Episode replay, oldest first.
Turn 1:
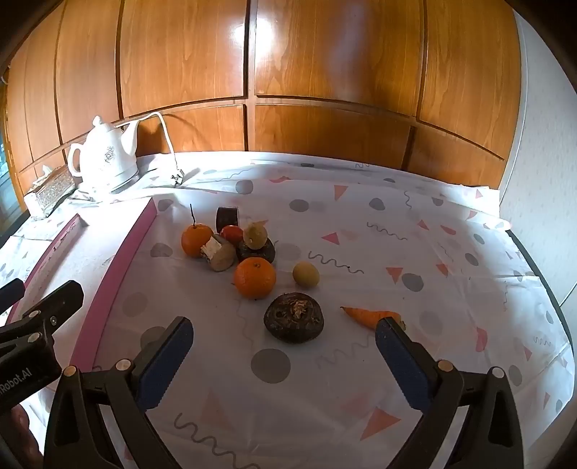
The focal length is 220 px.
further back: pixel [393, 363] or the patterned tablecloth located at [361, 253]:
The patterned tablecloth located at [361, 253]
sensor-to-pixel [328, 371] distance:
15.6 centimetres
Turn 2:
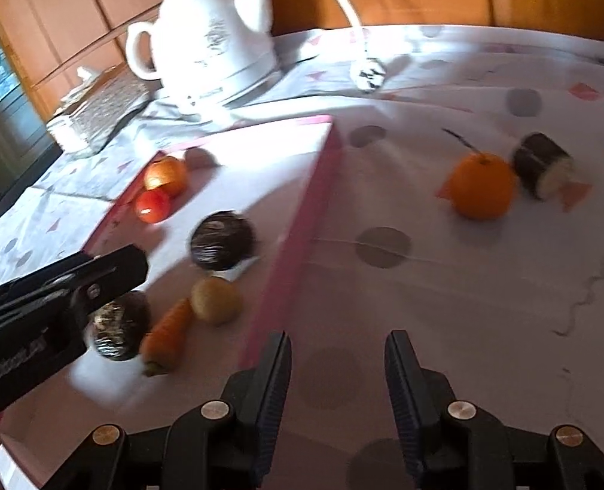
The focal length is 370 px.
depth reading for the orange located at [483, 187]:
18.2 centimetres
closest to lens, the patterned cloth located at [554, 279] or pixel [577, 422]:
Pixel [577, 422]
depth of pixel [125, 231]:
30.1 centimetres
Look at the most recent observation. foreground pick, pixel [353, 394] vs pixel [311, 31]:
Pixel [353, 394]
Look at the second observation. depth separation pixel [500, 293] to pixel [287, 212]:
8.5 centimetres
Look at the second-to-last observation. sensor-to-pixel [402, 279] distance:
23.7 centimetres
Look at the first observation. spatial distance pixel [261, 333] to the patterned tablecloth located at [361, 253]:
16.5 centimetres
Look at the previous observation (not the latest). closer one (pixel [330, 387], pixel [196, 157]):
Pixel [330, 387]
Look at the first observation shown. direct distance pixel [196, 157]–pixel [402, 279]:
48.5 centimetres
